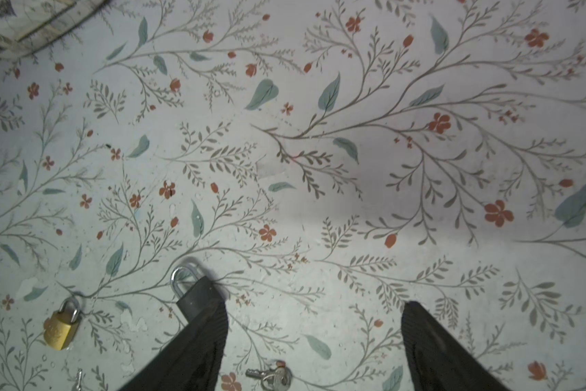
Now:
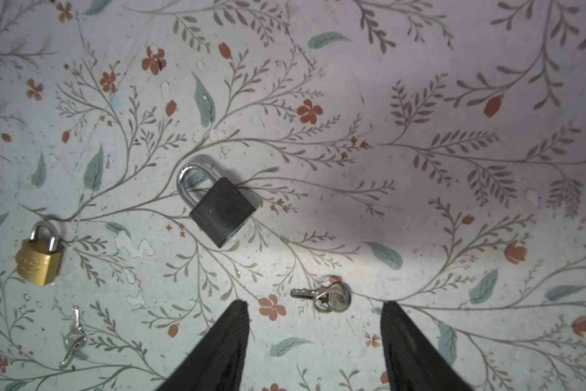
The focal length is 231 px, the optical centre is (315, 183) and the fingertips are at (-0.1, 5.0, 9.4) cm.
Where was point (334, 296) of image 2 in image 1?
[278, 379]
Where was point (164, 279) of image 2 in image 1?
[151, 351]
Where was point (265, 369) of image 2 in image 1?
out of view
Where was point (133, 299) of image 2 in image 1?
[125, 366]
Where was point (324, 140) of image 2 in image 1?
[276, 254]
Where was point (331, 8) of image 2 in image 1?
[284, 167]
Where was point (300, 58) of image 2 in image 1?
[263, 197]
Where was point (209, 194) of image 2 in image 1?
[192, 289]
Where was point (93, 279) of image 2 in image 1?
[98, 346]
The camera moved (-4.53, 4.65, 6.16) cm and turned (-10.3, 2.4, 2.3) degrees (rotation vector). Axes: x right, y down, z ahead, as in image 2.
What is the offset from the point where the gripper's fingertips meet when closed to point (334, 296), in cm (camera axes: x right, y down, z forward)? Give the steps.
Same point in image 1: (278, 379)
Lens distortion: small
Corrected for the turn = (278, 379) rotated by (10.3, -2.4, -2.3) degrees = (279, 319)
Disparity in x = 279 - 334 = -55 px
Pixels from centre = 279 - 315 = -36 px
Depth = (focal length * move right - pixels from centre * move ahead) / disparity = (231 * (-4.53) - (-36) * 6.16) / (-55) = (-1046.43 - (-221.76)) / (-55) = -824.67 / (-55) = 15.0 cm
Right of the camera ~ 1.3 cm
Down from the camera ~ 7.0 cm
Offset = (right, down, depth) - fingertips = (1.3, 7.0, 15.0) - (-0.1, 5.0, 9.4) = (1.4, 2.0, 5.6) cm
Between the fingers? no
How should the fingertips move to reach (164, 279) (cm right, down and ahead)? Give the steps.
Same point in image 1: (151, 351)
Lens distortion: small, but non-square pixels can throw off triangulation
Depth ~ 16.4 cm
Right of the camera ~ -10.7 cm
Down from the camera ~ 6.4 cm
Offset = (right, down, depth) - fingertips = (-10.7, 6.4, 16.4) - (-0.1, 5.0, 9.4) = (-10.6, 1.4, 7.0) cm
Between the fingers? no
